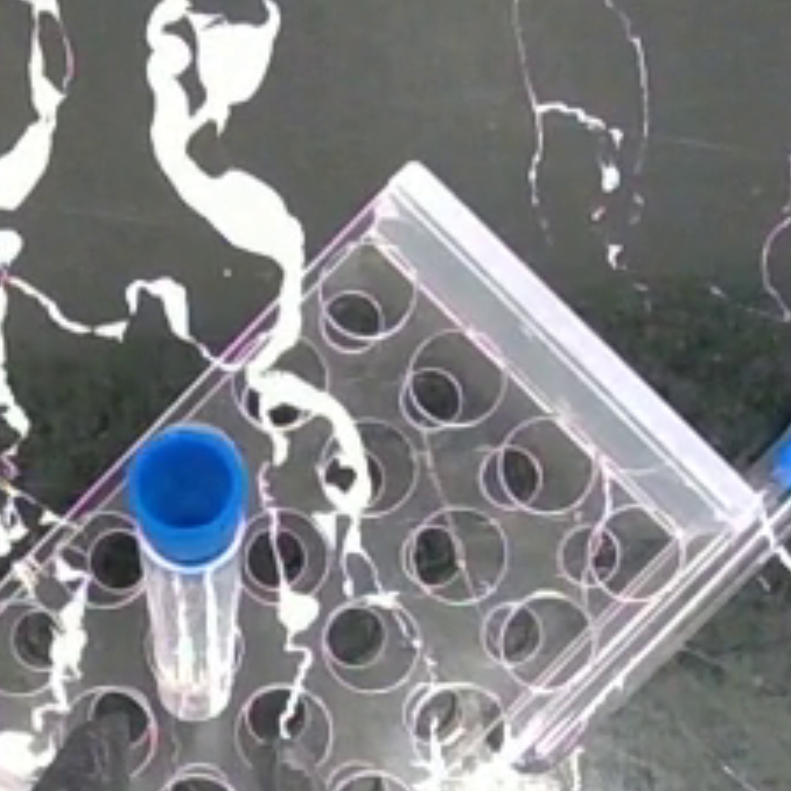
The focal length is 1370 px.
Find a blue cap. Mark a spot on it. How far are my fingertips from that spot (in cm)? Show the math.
Where the fingertips would meet: pixel (208, 771), depth ≈ 14.9 cm
Blue cap: pixel (187, 474), depth ≈ 15.3 cm
Ahead = object depth − fingertip depth = 15.3 − 14.9 = 0.4 cm
Right of the fingertips ≈ -0.2 cm
Down from the fingertips ≈ -3.3 cm
Distance = √(ahead² + right² + down²) = √(0.4² + (-0.2)² + (-3.3)²) = 3.3 cm
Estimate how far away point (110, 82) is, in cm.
23.9
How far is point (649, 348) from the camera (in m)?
0.239
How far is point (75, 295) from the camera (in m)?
0.240
